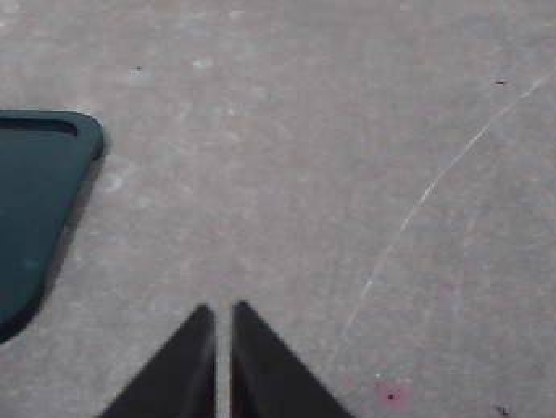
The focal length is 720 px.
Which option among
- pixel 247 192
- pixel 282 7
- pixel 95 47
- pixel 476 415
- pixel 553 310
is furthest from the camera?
pixel 282 7

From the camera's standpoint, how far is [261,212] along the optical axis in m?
0.345

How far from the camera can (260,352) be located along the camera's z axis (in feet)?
0.339

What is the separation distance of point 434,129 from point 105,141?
183 mm

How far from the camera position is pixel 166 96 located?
43.0 cm

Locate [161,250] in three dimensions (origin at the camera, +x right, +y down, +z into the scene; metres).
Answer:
(-0.051, 0.019, 0.319)

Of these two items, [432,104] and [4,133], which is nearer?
[4,133]

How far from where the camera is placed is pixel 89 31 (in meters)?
0.498

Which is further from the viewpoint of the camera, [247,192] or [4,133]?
[4,133]

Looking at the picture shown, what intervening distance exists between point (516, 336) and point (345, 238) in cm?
8.1

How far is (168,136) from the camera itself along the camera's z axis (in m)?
0.394

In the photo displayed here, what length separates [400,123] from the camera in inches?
16.44

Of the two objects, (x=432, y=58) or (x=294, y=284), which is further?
(x=432, y=58)

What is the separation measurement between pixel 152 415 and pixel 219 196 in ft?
0.881

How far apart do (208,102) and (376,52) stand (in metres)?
0.133

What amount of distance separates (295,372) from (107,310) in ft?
0.671

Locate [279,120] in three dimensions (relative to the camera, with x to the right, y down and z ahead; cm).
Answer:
(0.1, -5.1, 41.4)

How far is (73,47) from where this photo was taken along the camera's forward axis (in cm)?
47.5

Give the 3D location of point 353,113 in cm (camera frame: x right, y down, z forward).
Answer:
(4.4, -5.5, 42.3)

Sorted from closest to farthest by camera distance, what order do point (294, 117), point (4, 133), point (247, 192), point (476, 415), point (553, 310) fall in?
point (476, 415), point (553, 310), point (247, 192), point (4, 133), point (294, 117)

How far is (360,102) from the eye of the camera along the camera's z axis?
43.4 cm

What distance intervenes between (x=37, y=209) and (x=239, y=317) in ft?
0.784

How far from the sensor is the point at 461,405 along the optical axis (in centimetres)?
26.6
